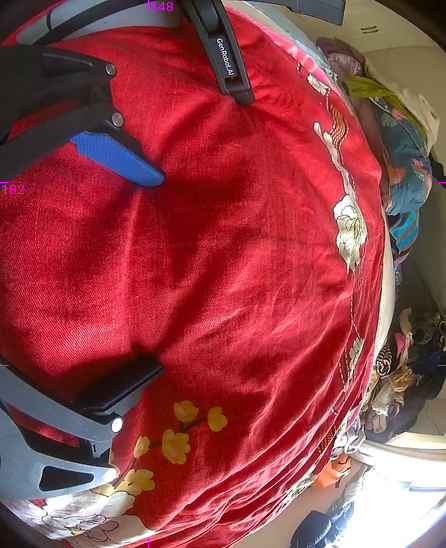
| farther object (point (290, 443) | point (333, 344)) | point (333, 344) |
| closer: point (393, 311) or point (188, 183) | point (188, 183) |
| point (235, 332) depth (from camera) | 4.5 in |
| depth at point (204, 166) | 4.2 in |
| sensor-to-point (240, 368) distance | 4.6 in |
